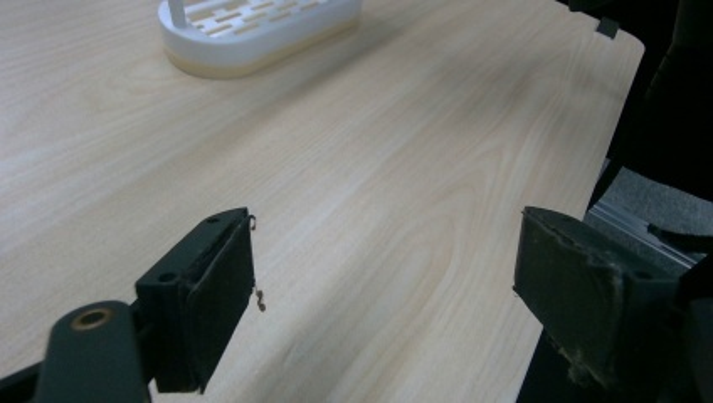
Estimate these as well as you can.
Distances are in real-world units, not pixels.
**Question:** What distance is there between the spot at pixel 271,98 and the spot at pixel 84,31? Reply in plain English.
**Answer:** Around 12.9 centimeters, point to point.

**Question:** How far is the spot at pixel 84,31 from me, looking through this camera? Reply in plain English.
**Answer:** It's 23.1 centimeters away.

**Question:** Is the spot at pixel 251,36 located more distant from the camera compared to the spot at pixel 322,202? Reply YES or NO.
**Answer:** YES

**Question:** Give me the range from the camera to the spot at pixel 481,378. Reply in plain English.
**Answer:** 14.5 centimeters.

